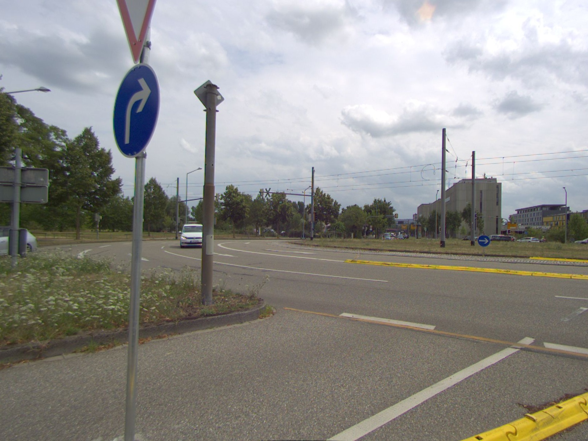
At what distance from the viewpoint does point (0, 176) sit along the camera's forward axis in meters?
10.7

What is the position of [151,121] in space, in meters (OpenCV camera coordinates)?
(-0.87, -0.58, 2.25)

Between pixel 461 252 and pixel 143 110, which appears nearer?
pixel 143 110

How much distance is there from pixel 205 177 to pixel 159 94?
13.6 feet

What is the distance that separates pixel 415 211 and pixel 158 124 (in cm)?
6751

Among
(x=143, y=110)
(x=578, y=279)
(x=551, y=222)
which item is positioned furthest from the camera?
(x=551, y=222)

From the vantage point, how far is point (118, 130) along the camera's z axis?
2.47 metres

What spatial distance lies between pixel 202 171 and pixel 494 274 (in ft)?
29.1

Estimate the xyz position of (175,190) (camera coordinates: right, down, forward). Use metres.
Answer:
(-17.07, -4.09, 52.80)

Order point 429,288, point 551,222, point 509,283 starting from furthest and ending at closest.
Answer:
point 551,222 → point 509,283 → point 429,288

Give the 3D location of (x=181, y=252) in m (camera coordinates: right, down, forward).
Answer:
(-5.29, 1.46, 17.20)

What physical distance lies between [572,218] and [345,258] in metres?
78.1

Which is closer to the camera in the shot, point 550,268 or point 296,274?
point 296,274

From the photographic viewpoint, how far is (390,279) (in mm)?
9240

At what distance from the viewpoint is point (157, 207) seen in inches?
2398

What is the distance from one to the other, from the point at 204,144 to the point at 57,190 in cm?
3540

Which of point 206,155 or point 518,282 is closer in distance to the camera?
point 206,155

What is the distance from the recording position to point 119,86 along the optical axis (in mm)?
2471

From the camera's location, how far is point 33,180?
10827 mm

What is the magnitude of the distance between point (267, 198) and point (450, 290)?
65.3 m

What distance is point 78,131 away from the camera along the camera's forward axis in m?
38.0

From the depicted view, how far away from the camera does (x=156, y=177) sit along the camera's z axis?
61648 millimetres

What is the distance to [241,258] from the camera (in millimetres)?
14724
